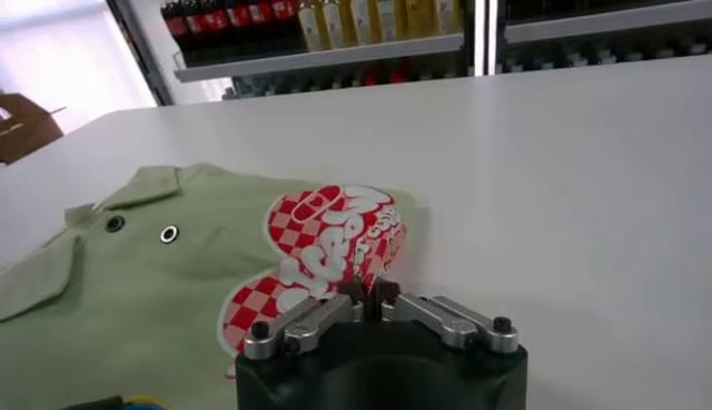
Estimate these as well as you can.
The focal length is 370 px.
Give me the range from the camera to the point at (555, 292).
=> 213 millimeters
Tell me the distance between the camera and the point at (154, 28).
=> 1821 millimeters
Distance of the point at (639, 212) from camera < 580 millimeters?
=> Yes
